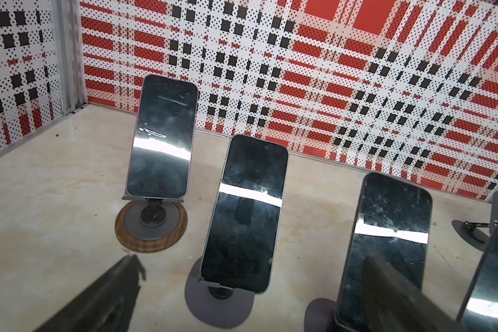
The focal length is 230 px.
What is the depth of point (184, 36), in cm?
54.1
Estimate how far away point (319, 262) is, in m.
0.347
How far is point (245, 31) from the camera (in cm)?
53.5
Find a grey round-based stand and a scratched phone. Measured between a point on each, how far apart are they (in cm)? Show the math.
Grey round-based stand: at (225, 313), depth ~ 25.9 cm
Scratched phone: at (158, 170), depth ~ 29.1 cm
Offset in the image plane ~ 16.8 cm
Depth offset = 29.1 - 25.9 = 3.2 cm
Straight-line distance = sqrt(offset in the image plane**2 + depth offset**2) = sqrt(16.8**2 + 3.2**2) = 17.1 cm
